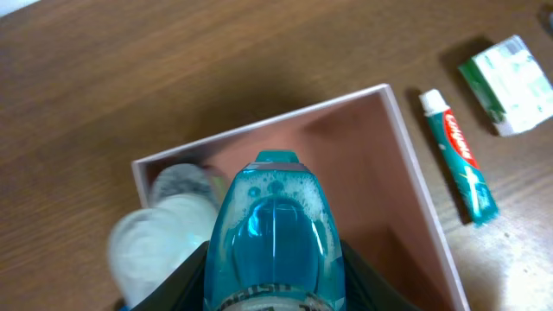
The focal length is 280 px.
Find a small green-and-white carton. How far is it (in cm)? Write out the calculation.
Pixel: (504, 74)
Edge pixels: (488, 49), (535, 125)
Apparent size = sqrt((535 - 488)^2 + (125 - 49)^2) = 89 px
Real size: about 8.6 cm
Distance from the camera = focal length * real size / apparent size = 280 * 8.6 / 89 = 27.1 cm
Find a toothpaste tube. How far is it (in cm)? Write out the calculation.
Pixel: (473, 188)
Edge pixels: (429, 90), (488, 220)
Apparent size = sqrt((488 - 429)^2 + (220 - 90)^2) = 143 px
Real size: about 14.2 cm
Distance from the camera = focal length * real size / apparent size = 280 * 14.2 / 143 = 27.8 cm
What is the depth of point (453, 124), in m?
0.274
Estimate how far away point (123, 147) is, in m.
0.291
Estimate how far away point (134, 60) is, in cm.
29.9
